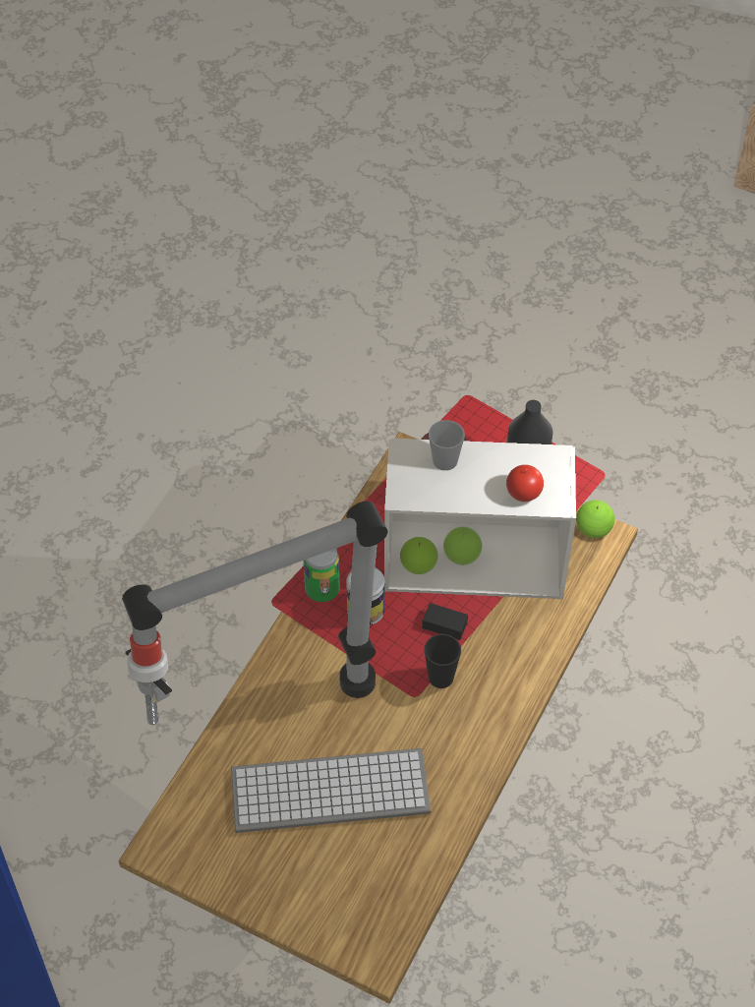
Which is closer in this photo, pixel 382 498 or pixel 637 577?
pixel 382 498

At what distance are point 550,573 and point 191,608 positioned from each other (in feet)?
3.912

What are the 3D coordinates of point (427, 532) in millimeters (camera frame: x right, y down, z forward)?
(101, 59, 3522)

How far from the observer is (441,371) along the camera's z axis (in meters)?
4.783

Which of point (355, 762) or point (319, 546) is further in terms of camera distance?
point (355, 762)

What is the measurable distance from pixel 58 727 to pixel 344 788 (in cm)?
118.4

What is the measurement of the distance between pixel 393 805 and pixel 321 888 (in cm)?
20.1

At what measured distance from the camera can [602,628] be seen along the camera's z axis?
4290 millimetres

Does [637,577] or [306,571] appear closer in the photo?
[306,571]

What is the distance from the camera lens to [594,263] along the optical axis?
502.5cm

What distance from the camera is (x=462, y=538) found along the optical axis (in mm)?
3426

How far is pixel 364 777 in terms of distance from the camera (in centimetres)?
318.8

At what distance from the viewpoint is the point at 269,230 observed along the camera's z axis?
200.90 inches

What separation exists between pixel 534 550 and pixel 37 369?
1864 millimetres

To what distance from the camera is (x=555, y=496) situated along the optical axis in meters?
3.243

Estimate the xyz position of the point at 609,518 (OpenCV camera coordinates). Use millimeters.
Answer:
(467, 31, 3478)

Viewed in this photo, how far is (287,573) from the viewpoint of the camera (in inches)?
172.71
